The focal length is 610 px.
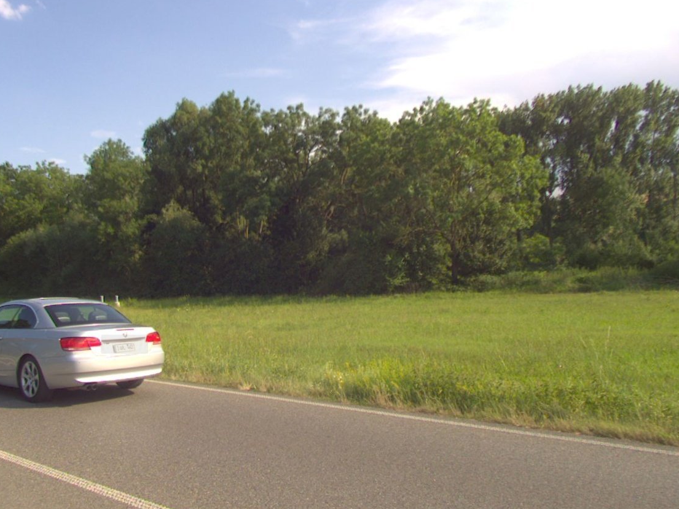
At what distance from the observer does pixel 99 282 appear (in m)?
60.1

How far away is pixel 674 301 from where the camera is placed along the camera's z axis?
1134 inches

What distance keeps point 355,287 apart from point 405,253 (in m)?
4.37

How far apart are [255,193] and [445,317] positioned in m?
27.7

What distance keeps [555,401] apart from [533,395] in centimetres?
29

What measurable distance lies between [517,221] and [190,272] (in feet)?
89.7

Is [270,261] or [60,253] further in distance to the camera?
[60,253]

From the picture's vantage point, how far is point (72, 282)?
2484 inches

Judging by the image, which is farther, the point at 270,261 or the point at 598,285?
the point at 270,261

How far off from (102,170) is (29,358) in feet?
178

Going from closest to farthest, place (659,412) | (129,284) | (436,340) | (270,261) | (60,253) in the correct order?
1. (659,412)
2. (436,340)
3. (270,261)
4. (129,284)
5. (60,253)

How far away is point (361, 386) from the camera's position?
834cm

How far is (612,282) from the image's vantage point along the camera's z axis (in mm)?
39075

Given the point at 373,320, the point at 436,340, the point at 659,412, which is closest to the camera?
the point at 659,412

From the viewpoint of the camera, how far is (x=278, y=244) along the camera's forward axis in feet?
176

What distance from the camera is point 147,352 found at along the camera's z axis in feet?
21.4

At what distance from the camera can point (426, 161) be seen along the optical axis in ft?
130

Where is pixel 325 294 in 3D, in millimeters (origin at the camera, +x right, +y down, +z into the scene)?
(-1132, 3020, 47542)

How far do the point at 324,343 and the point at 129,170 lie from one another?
45088 mm

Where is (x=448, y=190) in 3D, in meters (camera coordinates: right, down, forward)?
(7.08, -4.11, 42.38)

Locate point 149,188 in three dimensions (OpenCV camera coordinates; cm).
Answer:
(-1832, -620, 5751)

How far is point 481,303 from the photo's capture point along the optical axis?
33.9 m

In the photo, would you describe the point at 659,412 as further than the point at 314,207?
No
